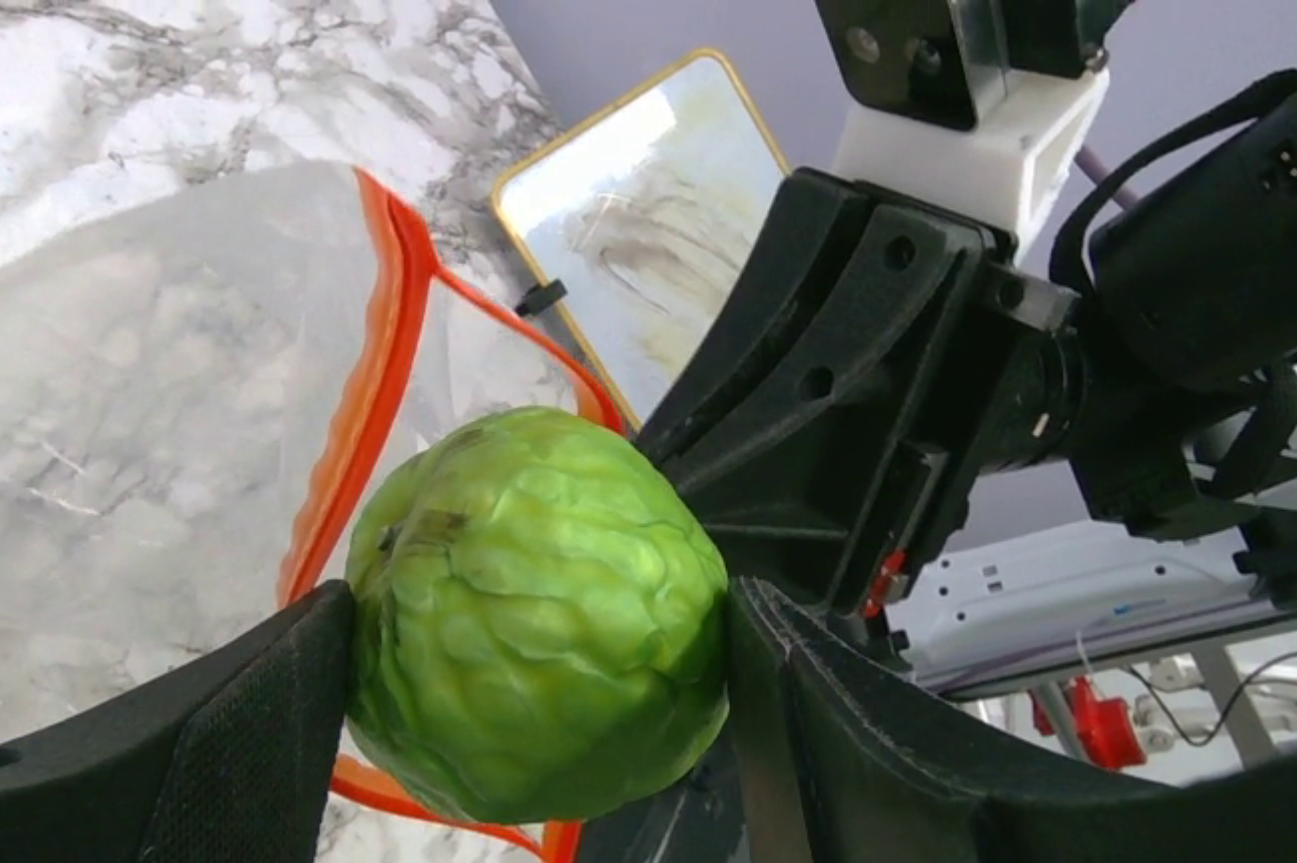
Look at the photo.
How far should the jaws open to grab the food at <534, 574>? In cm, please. The food at <534, 574>: about 5.6 centimeters.
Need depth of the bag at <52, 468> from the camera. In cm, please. 33.7 centimeters or so.
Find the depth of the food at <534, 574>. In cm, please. Roughly 12.0 centimeters.
